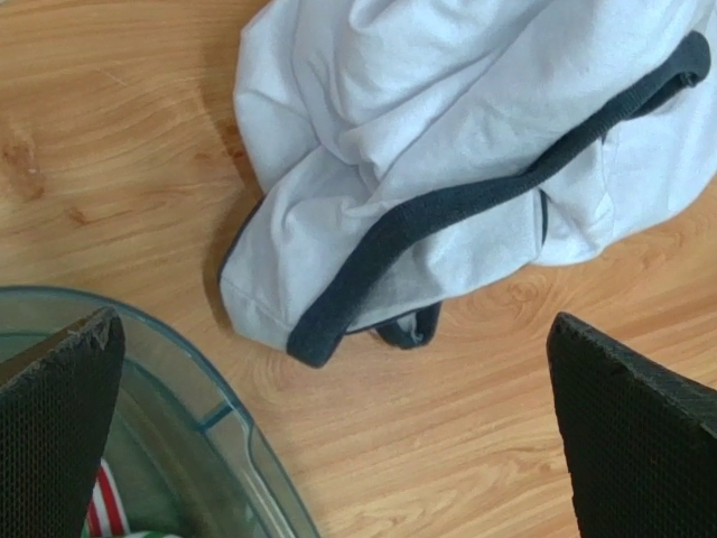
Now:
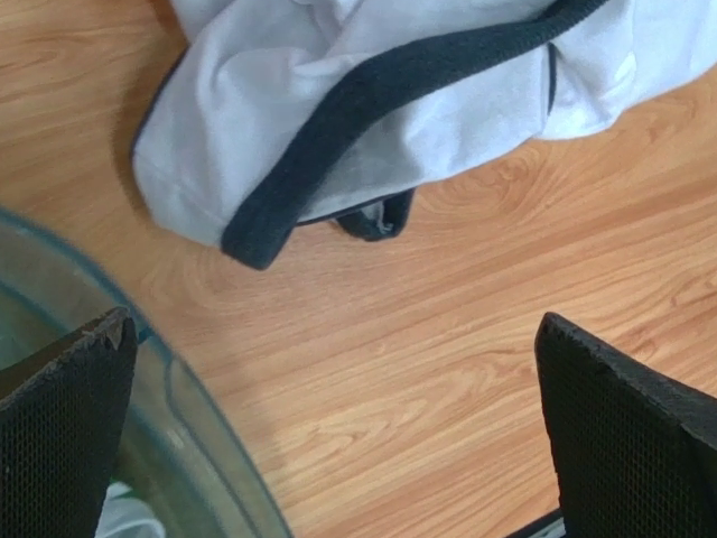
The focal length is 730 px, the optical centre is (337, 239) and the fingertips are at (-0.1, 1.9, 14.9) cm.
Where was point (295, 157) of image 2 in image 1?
[345, 277]
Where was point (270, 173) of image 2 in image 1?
[326, 289]
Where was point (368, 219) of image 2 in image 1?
[402, 330]
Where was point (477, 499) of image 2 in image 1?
out of view
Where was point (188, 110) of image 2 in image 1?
[264, 243]
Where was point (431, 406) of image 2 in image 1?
[462, 496]
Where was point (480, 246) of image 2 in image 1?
[499, 356]
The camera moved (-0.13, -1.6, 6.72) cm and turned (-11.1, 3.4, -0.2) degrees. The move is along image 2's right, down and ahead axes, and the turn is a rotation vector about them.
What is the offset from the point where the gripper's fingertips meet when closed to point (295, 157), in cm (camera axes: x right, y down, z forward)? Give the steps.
In image 1: (345, 277)
Lens distortion: small
With the camera's turn undone = (345, 277) rotated by (11.1, -3.4, 0.2) degrees = (302, 135)
Disparity in y = 135 - 157 = -22 px
Pixels from centre = 135 - 239 = -104 px
Depth = (focal length · move down - pixels from centre · move ahead) / disparity = (730 · (-1.6) - (-104) · 6.72) / (-22) = (-1168 - (-698.88)) / (-22) = -469.12 / (-22) = 21.3 cm
Right of the camera = (x - centre x) · depth / focal length = (295 - 337) · 21.3 / 730 = -1.2 cm
Down from the camera = (y - centre y) · depth / focal length = (157 - 239) · 21.3 / 730 = -2.4 cm
Offset = (right, down, depth) - fingertips = (-1.2, -2.4, 21.3) - (-0.1, 1.9, 14.9) = (-1.1, -4.3, 6.4) cm
Between the fingers? no
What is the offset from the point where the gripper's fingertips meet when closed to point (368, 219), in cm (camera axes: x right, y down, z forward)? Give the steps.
In image 1: (402, 330)
Lens distortion: small
With the camera's turn undone = (402, 330) rotated by (11.1, -3.4, 0.2) degrees = (358, 188)
Disparity in y = 188 - 219 = -31 px
Pixels from centre = 188 - 239 = -51 px
Depth = (focal length · move down - pixels from centre · move ahead) / disparity = (730 · (-1.6) - (-51) · 6.72) / (-31) = (-1168 - (-342.72)) / (-31) = -825.28 / (-31) = 26.6 cm
Right of the camera = (x - centre x) · depth / focal length = (368 - 337) · 26.6 / 730 = 1.1 cm
Down from the camera = (y - centre y) · depth / focal length = (219 - 239) · 26.6 / 730 = -0.7 cm
Offset = (right, down, depth) - fingertips = (1.1, -0.7, 26.6) - (-0.1, 1.9, 14.9) = (1.2, -2.6, 11.7) cm
Between the fingers? no
